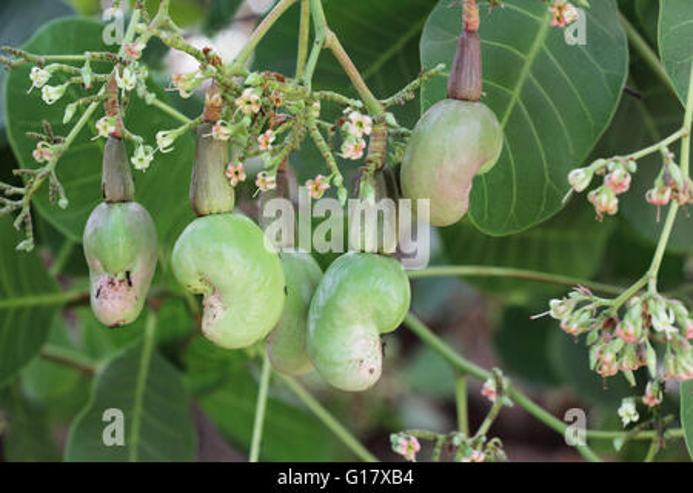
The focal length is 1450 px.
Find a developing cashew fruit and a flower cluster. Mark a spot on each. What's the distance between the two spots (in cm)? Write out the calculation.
Developing cashew fruit: at (354, 318), depth ≈ 37.4 cm
Flower cluster: at (609, 187), depth ≈ 36.5 cm
Gap across the image ≈ 7.2 cm
Depth gap = 37.4 - 36.5 = 0.9 cm
Straight-line distance = sqrt(gap across the image^2 + depth gap^2) = sqrt(7.2^2 + 0.9^2) = 7.3 cm
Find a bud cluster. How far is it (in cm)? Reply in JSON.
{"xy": [455, 442], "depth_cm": 44.4}
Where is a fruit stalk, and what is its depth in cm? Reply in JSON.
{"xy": [211, 164], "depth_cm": 37.8}
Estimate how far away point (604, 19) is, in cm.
46.0
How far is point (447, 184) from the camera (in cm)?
37.7
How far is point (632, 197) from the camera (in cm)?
56.1
